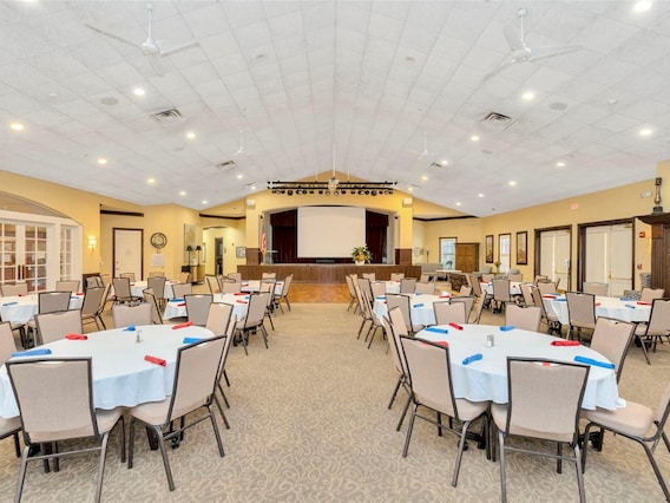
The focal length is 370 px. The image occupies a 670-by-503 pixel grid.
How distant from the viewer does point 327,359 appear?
5128 mm

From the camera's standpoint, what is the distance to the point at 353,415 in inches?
135

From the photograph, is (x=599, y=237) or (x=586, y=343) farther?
(x=599, y=237)

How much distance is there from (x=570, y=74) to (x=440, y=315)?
3.91 meters

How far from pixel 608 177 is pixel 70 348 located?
11.1 metres

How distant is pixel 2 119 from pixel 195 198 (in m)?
8.98

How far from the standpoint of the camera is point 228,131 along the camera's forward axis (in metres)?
8.62

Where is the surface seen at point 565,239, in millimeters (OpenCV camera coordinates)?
(7480, -401, 12065)

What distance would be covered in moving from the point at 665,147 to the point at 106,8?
9.12 m

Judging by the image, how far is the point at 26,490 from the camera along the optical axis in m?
2.35

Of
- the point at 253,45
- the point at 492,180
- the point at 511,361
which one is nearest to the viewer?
the point at 511,361

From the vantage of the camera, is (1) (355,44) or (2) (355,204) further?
(2) (355,204)

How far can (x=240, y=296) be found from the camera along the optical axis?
20.6 ft

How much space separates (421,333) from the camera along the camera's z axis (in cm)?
359

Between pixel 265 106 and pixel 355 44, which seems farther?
pixel 265 106

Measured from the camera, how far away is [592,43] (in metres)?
4.49

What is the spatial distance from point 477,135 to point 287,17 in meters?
5.12

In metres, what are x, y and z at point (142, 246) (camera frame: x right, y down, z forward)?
(-7.72, -0.21, 14.77)

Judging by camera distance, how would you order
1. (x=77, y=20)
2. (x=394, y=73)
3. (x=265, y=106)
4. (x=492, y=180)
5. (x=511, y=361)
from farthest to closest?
(x=492, y=180) > (x=265, y=106) > (x=394, y=73) > (x=77, y=20) > (x=511, y=361)

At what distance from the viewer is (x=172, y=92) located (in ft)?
20.2

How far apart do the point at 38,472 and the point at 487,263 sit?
17.9m

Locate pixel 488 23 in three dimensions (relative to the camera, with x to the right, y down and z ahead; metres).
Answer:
(1.90, -2.81, 4.58)

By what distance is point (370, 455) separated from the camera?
278 centimetres
